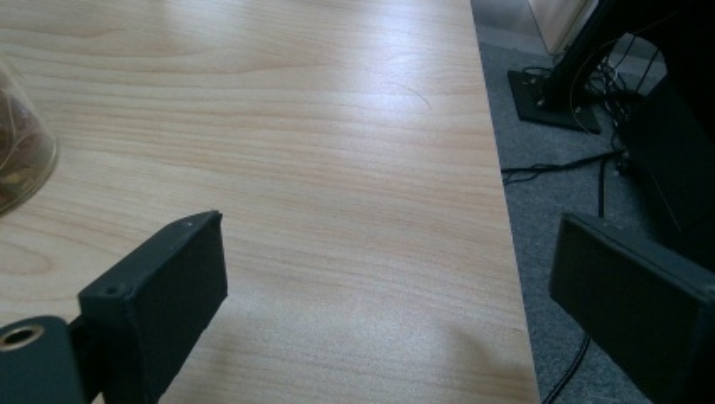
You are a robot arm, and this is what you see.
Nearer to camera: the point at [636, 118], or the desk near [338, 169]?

the desk near [338, 169]

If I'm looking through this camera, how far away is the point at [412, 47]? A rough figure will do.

0.21 m

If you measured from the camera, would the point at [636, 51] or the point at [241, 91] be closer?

the point at [241, 91]

